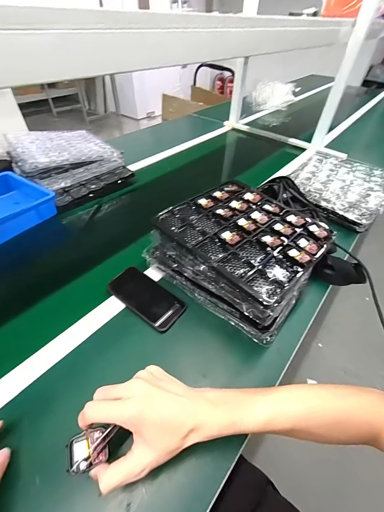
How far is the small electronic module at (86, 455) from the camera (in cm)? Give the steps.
Endpoints: (88, 428), (88, 472)
Physical span ≈ 5.1 cm
Span in pixels = 472 - 428 = 44 px
Focal length ≈ 240 px
Depth = focal length · physical span / span in pixels = 240 · 5.1 / 44 = 27.8 cm
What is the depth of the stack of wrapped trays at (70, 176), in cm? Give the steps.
Endpoints: (12, 170), (132, 171)
Physical span ≈ 39.7 cm
Span in pixels = √((132 - 12)² + (171 - 170)²) = 120 px
Depth = focal length · physical span / span in pixels = 240 · 39.7 / 120 = 79.4 cm
